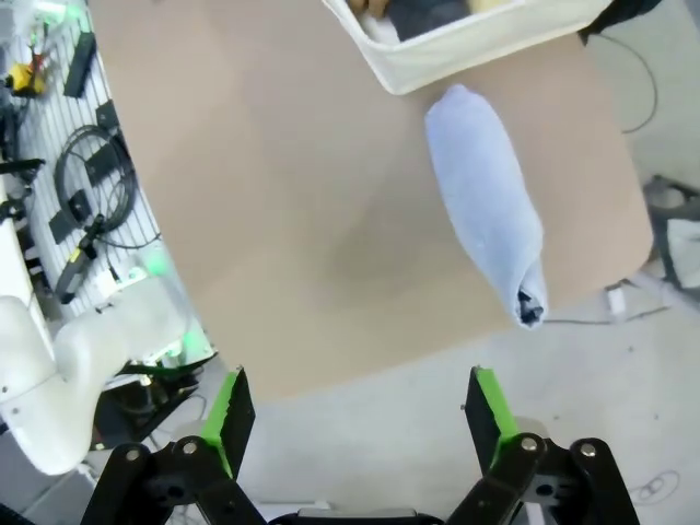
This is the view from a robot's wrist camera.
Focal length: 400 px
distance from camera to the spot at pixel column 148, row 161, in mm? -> 493 millimetres.
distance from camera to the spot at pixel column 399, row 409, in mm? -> 1512 millimetres.
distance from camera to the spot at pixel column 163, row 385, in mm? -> 1495 millimetres.
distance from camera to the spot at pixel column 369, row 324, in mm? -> 486 millimetres.
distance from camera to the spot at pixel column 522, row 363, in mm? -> 1367 millimetres.
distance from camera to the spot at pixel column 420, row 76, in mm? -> 365 millimetres.
